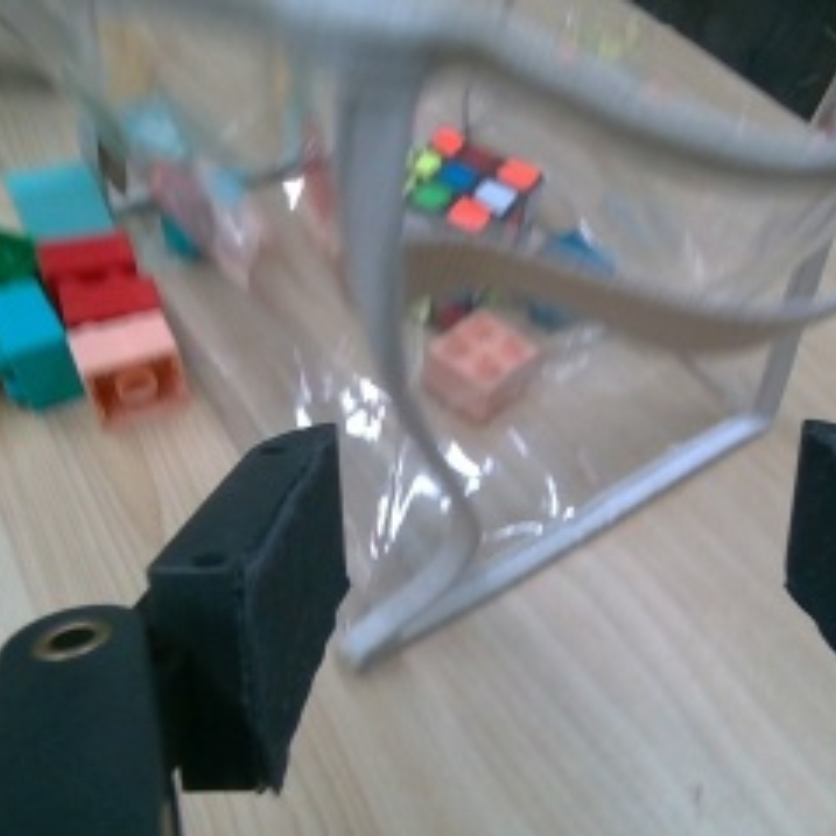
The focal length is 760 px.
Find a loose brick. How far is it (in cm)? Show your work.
Location: (26, 323)
Edges: (7, 286), (46, 406)
Apparent size = √((46 − 7)² + (406 − 286)²) = 126 px
True size ≈ 4.3 cm
Distance = focal length × true size ÷ apparent size = 760 × 4.3 ÷ 126 = 25.9 cm
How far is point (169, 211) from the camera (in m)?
0.317
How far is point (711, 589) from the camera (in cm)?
27.3
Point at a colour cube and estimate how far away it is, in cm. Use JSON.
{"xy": [470, 180], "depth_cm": 30.4}
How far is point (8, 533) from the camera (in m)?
0.241
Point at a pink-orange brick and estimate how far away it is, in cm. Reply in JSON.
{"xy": [480, 369], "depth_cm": 29.0}
